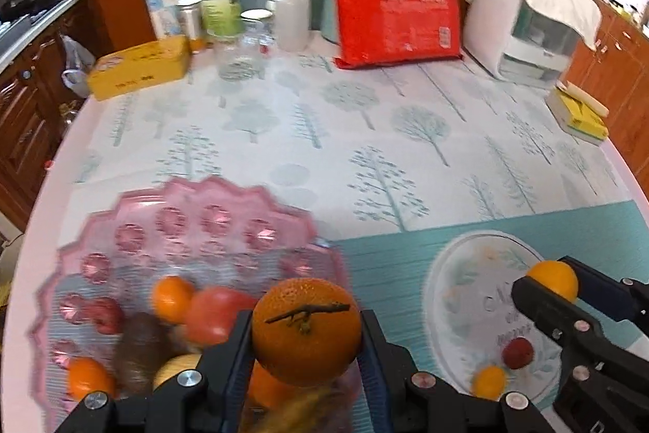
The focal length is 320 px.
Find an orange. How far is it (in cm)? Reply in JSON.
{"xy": [309, 347], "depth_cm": 9.5}
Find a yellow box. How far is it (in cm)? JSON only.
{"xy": [151, 63], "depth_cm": 43.5}
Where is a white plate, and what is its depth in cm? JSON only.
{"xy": [471, 316], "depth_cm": 27.8}
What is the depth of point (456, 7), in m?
0.445
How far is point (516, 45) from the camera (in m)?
0.424
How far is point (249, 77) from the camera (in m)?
0.467
